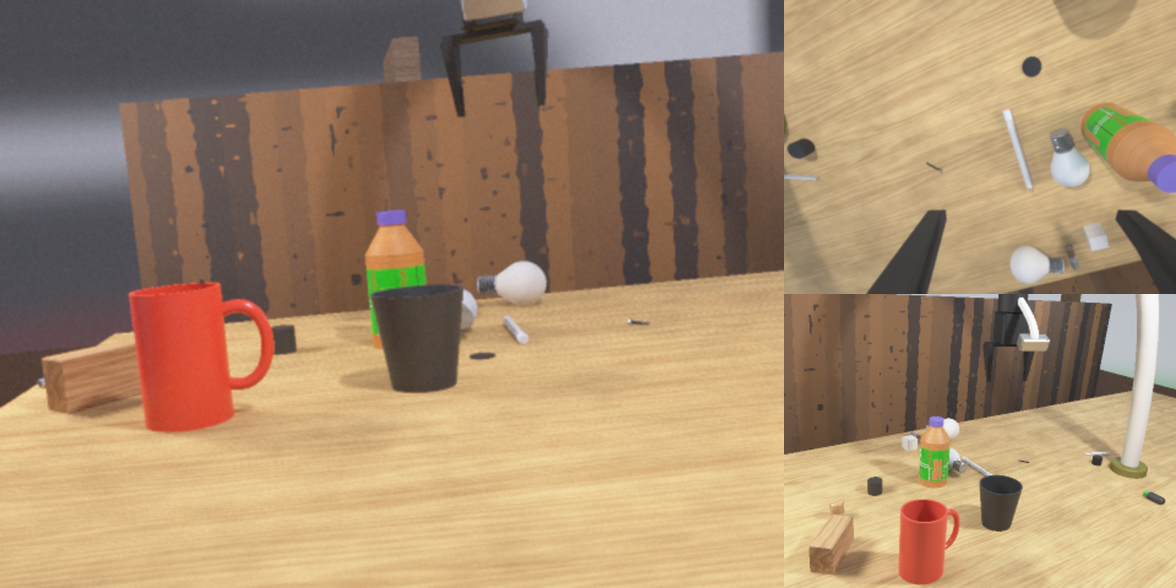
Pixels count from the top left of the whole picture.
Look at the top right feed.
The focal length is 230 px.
the bottle seen at [1137, 147] depth (from camera) (cm): 20.1
measured depth of the coin seen at [1032, 66] (cm): 28.6
farther one between the bulb seen at [1067, 160] and the bolt seen at [936, 168]: bolt
point [839, 224] distance from lens (cm): 42.1
distance from camera to the block seen at [1096, 237] (cm): 35.2
